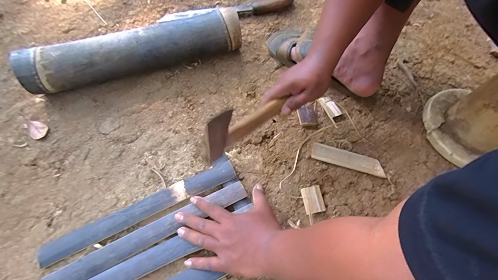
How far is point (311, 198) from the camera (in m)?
0.457
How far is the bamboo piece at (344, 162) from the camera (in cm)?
50.4
